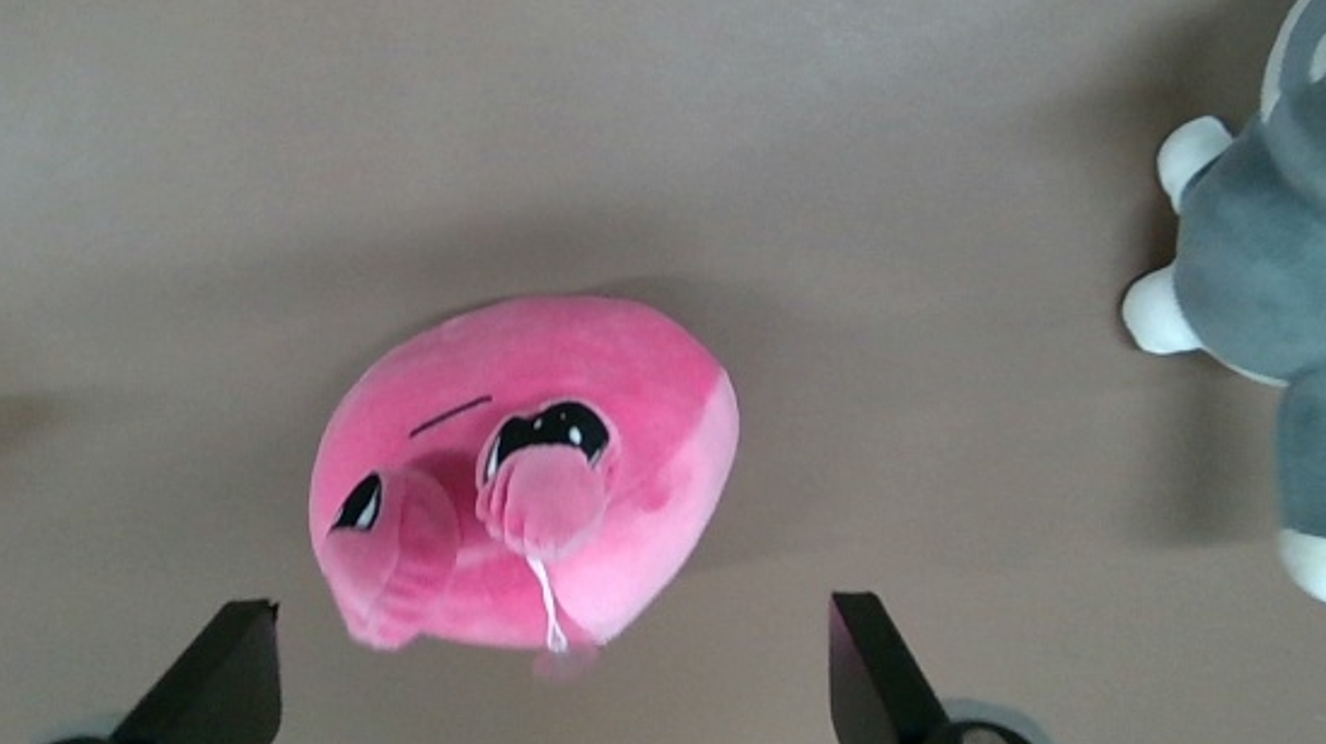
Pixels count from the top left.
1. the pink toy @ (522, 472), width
16.4 centimeters
